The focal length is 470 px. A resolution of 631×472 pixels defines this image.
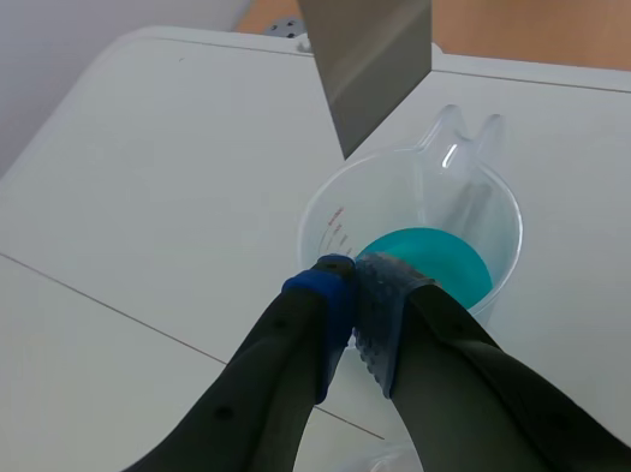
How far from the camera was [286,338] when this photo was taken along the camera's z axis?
87mm

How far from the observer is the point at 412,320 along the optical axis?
0.098 metres

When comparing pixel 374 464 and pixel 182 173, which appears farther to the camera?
pixel 182 173

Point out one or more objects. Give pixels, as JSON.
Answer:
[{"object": "plate", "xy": [362, 46]}, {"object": "blue beaker", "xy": [428, 256]}]

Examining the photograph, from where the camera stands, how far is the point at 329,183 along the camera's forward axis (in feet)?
0.789

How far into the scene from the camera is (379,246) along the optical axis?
0.890 feet

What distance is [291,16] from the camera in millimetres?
801

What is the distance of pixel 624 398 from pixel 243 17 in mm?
818

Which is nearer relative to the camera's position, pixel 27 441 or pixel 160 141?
pixel 27 441

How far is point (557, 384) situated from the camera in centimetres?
23.3

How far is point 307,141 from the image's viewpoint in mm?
367

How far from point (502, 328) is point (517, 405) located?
202 millimetres

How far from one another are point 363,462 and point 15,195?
39.7 cm

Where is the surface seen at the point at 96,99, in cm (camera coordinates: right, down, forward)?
(-21.8, -13.7, 47.4)

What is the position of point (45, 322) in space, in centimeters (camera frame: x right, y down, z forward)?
(-20.6, 6.6, 35.3)

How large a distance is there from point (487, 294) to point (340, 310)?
142 millimetres

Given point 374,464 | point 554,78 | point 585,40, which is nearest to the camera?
point 374,464

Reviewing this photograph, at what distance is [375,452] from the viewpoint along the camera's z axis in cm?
24.1
